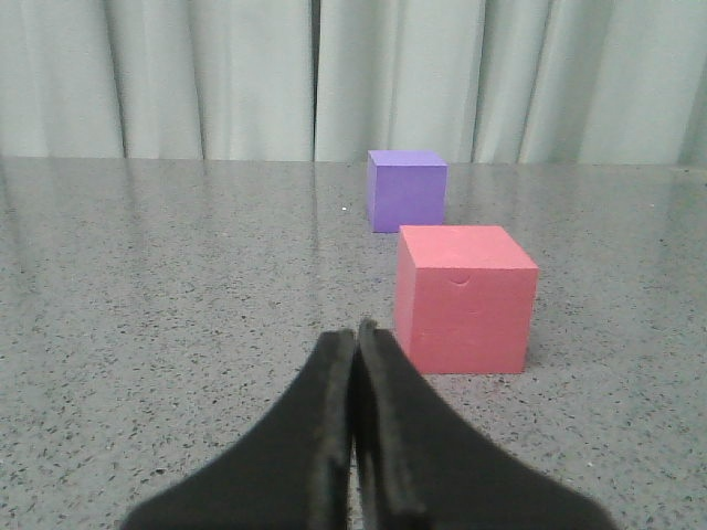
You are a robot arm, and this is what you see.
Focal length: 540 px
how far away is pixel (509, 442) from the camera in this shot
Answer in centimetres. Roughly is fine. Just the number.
23
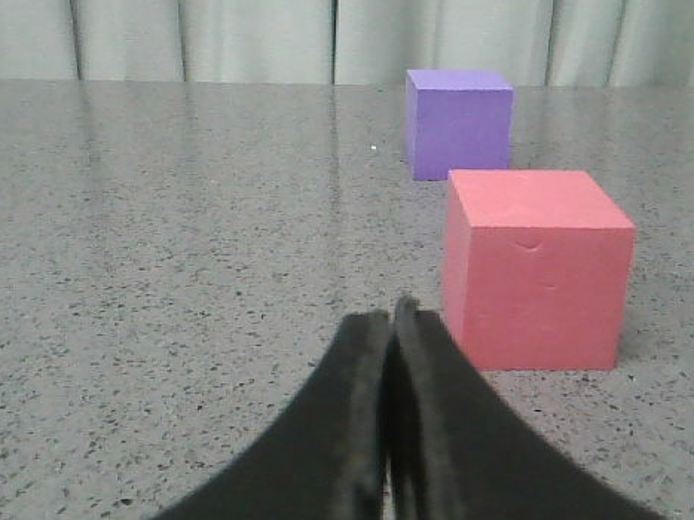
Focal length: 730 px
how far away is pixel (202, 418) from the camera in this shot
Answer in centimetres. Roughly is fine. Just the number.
26
